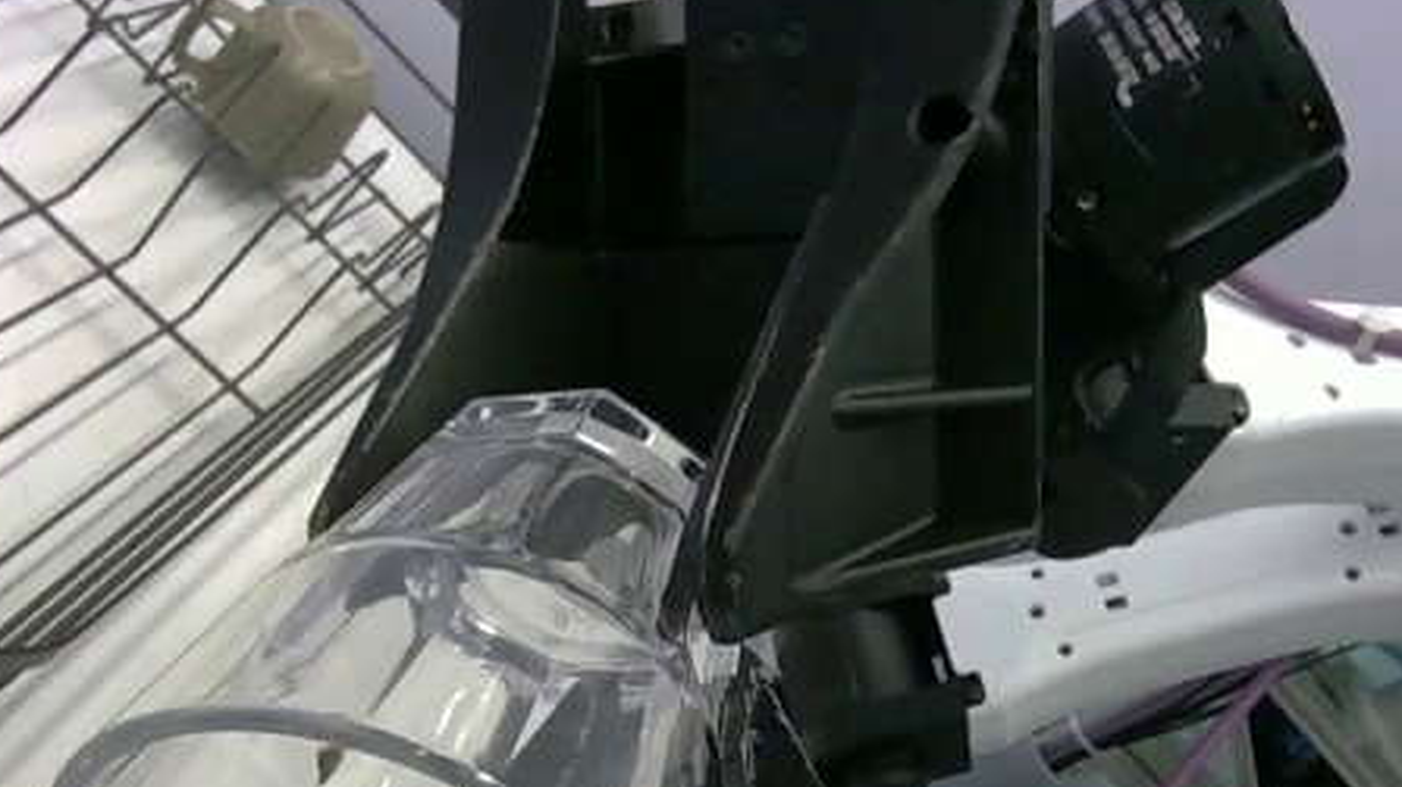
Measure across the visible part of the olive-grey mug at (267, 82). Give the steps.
Physical span ≈ 7.6 cm
Edge pixels: (217, 133), (335, 15)
Apparent span = √((335 − 217)² + (133 − 15)²) = 167 px
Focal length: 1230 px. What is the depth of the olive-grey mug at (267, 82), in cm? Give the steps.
Depth = focal length × physical span / apparent span = 1230 × 7.6 / 167 = 56.0 cm
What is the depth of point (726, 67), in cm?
19.8
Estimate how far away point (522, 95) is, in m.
0.196
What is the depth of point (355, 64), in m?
0.542
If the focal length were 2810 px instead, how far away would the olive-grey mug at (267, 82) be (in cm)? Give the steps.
Depth = focal length × physical span / apparent span = 2810 × 7.6 / 167 = 127.9 cm
